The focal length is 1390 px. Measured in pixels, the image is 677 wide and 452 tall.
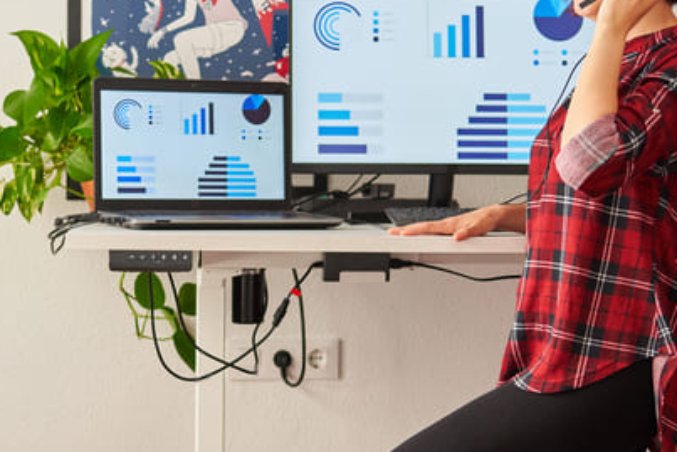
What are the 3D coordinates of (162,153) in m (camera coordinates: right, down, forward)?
(-0.30, -0.12, 2.38)

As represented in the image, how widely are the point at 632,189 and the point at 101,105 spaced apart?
97cm

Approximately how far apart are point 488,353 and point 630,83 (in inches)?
43.9

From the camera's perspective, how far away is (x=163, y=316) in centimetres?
274

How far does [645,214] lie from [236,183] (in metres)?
0.86

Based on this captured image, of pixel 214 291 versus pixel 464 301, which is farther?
pixel 464 301

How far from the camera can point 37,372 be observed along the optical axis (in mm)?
2766

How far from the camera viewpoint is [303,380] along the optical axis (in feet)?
9.10

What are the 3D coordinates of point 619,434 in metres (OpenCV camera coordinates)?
(0.37, 0.27, 1.79)

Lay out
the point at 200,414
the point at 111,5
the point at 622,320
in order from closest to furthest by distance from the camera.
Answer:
the point at 622,320 < the point at 200,414 < the point at 111,5

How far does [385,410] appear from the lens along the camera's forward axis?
2788mm

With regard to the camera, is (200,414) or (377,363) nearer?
(200,414)

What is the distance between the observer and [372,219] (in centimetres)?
246

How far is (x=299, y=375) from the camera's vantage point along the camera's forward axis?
277 centimetres

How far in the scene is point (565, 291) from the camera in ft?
5.81

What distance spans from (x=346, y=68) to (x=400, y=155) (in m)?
0.18

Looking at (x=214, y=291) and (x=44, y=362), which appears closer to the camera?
(x=214, y=291)

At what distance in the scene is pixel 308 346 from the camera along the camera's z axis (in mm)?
2775

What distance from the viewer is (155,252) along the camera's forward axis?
2.00 metres

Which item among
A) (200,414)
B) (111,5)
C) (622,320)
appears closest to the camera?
(622,320)

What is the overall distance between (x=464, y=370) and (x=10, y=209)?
3.10ft

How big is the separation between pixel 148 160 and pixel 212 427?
18.4 inches

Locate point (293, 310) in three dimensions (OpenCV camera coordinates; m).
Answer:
(-0.09, 0.17, 2.77)
